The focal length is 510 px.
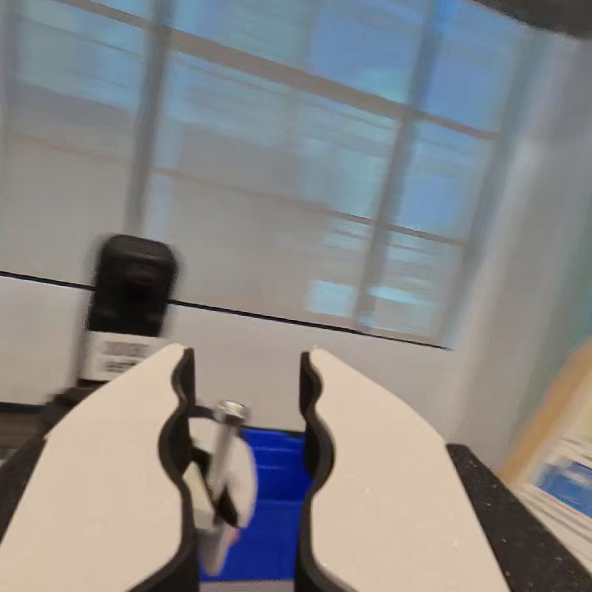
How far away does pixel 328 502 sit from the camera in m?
0.076

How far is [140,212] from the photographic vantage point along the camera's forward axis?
288.8 centimetres

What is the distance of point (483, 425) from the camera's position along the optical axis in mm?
3471

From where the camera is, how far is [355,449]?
0.293ft

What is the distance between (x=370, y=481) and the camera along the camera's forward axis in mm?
81

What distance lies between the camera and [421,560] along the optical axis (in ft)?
0.221

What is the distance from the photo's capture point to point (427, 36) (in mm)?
3422

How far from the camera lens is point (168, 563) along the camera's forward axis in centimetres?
6.2

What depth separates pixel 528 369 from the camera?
138.61 inches

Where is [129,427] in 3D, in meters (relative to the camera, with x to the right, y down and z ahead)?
(-0.032, 0.026, 0.090)

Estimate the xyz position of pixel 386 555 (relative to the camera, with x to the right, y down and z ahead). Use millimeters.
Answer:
(13, 37, 67)

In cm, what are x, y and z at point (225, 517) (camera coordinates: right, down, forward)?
(-2.3, 7.4, 15.5)
